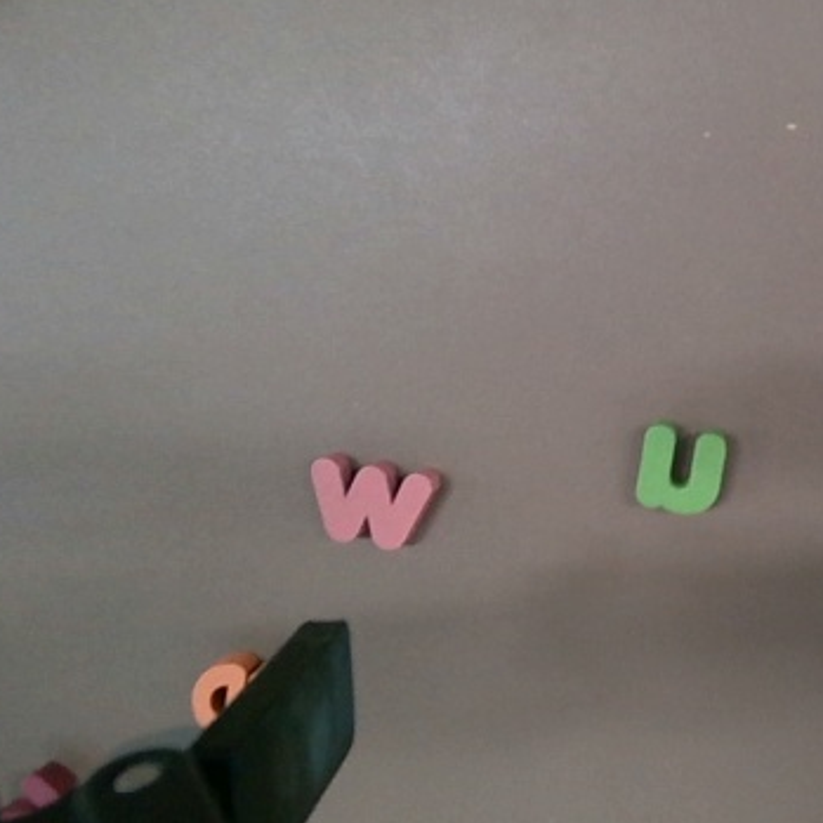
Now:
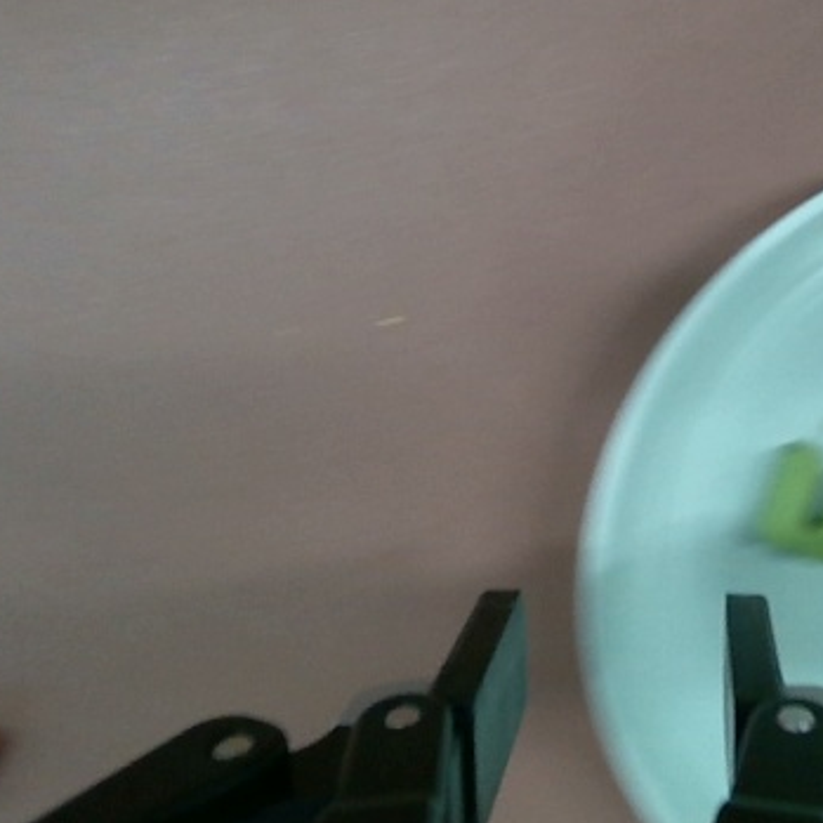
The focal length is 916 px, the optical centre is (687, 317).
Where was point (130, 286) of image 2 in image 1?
[576, 97]
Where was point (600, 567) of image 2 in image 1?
out of view
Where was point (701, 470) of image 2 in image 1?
out of view
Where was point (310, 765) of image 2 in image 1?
on the gripper
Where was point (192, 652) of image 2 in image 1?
[602, 412]
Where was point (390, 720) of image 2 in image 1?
on the gripper
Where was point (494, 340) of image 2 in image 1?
out of view
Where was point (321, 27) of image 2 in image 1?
out of view
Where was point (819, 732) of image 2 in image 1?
on the gripper
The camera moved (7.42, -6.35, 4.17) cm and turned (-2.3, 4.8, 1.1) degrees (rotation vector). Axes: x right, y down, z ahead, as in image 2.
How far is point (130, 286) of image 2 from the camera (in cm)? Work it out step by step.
Match in image 1: (576, 97)
Lens distortion: small
With the camera's turn undone = (576, 97) rotated by (2.3, -4.8, -1.1) degrees = (491, 57)
Parallax in x = 491 − 130 = 361 px
Pixels from centre = 491 − 687 = -196 px
Depth = (focal length × move right − pixels from centre × move ahead) ÷ parallax = (916 × 7.42 − (-196) × 4.17) ÷ 361 = (6796.72 − (-817.32)) ÷ 361 = 7614.04 ÷ 361 = 21.1 cm
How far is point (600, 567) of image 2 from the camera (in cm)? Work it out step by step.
Match in image 1: out of view, so can't triangulate
Depth ≈ 19.1 cm
